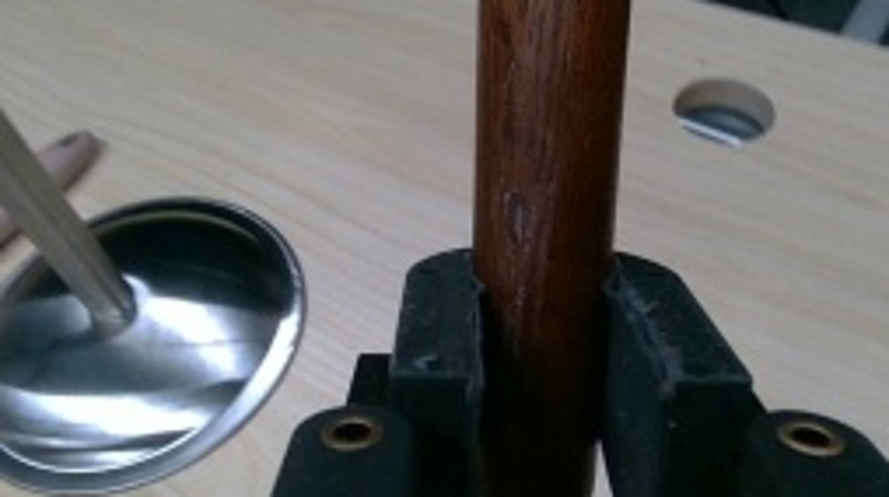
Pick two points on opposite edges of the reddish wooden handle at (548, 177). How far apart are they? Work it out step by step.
Physical span ≈ 1.5 cm
Edges: (476, 174), (612, 180)
Span in the image = √((612 − 476)² + (180 − 174)²) = 136 px
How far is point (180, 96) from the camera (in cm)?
42.6
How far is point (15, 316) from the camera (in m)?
0.327
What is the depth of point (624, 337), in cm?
8.2
